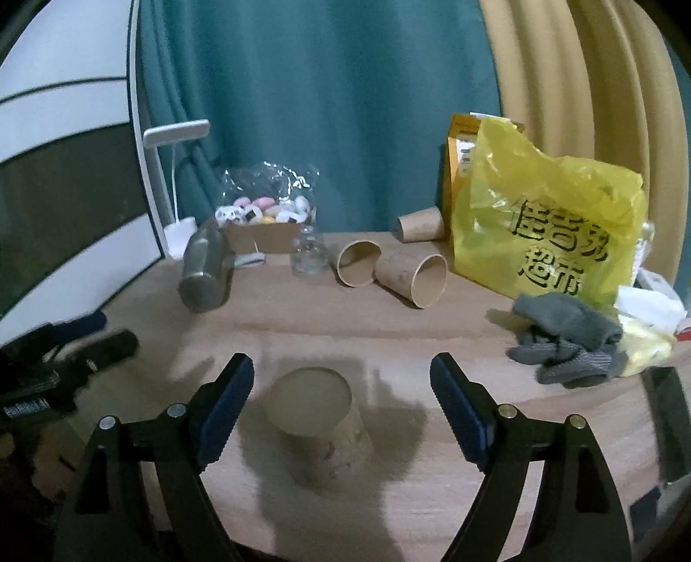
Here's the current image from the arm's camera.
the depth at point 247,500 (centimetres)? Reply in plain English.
Point 247,500 has a depth from the camera of 14.4 cm.
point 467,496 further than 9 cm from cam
yes
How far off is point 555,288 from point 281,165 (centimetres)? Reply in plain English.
The straight-line distance between point 281,165 and point 555,288 is 55.8 cm.
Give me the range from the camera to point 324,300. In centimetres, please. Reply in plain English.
Point 324,300 is at a depth of 38.1 cm.
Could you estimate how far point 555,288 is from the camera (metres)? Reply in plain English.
The camera sees point 555,288 at a depth of 0.278 m.
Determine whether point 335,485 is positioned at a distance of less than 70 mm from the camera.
no
